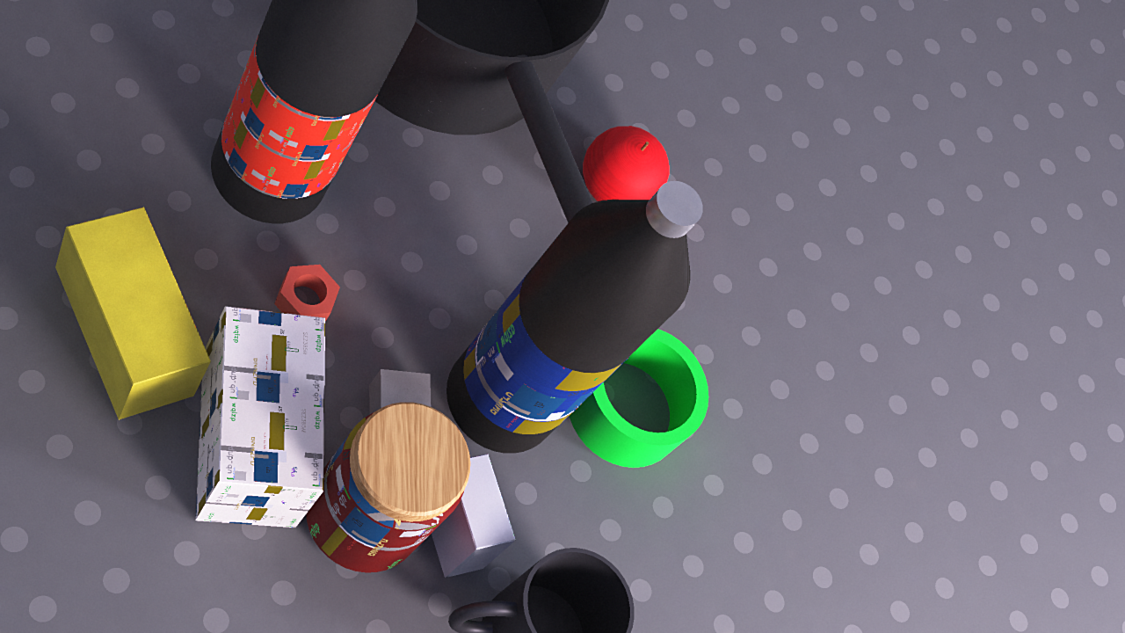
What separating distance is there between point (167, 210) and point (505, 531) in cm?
34.1

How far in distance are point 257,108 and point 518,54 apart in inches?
12.40

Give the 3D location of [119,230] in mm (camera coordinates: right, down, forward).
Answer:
(-296, -57, 1126)

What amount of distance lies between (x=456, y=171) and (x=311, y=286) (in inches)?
6.47

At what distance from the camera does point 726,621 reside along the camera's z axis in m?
1.25

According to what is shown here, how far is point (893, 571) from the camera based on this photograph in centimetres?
132.0

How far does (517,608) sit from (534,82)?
1.268 ft

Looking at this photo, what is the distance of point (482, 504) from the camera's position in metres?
1.14

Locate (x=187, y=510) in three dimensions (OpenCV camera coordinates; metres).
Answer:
(-0.251, 0.130, 1.130)

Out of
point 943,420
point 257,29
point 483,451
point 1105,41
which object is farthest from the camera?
point 1105,41

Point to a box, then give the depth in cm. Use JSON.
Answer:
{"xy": [262, 418], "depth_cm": 109.2}

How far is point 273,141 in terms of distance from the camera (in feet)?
3.77

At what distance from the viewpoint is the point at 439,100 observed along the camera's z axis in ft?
4.24

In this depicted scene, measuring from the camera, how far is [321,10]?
1034mm

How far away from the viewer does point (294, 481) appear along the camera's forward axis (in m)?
1.08

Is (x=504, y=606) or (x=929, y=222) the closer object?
(x=504, y=606)

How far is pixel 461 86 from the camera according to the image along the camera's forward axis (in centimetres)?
127.1

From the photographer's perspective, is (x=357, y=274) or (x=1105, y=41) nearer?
(x=357, y=274)
